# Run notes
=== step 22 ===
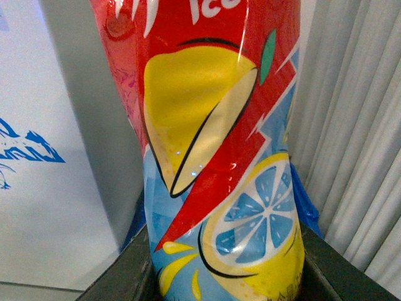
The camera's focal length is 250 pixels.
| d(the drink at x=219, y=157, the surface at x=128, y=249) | 4 centimetres. |
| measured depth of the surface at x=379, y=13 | 39 centimetres. |
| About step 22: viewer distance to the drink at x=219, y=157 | 6 centimetres. |
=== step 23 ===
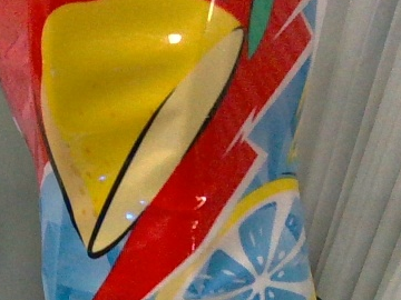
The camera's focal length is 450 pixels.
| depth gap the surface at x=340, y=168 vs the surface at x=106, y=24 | 62 centimetres. |
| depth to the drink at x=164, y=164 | 6 centimetres. |
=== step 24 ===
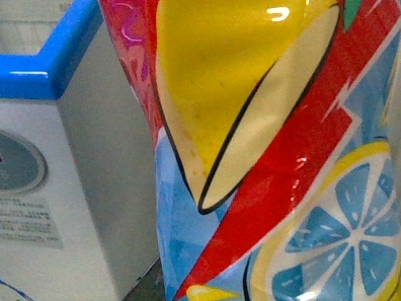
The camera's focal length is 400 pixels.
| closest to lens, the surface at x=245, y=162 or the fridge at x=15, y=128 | The surface at x=245, y=162. |
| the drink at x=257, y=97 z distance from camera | 6 centimetres. |
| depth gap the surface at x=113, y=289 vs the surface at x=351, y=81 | 39 centimetres. |
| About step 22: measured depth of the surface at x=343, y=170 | 50 centimetres. |
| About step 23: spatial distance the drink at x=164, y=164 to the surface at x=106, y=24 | 2 centimetres. |
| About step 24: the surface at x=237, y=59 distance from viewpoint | 6 centimetres. |
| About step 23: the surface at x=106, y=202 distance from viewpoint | 6 centimetres. |
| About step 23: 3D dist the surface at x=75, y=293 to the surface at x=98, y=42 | 4 centimetres. |
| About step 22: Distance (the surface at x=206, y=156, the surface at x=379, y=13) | 48 centimetres. |
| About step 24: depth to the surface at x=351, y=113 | 6 centimetres. |
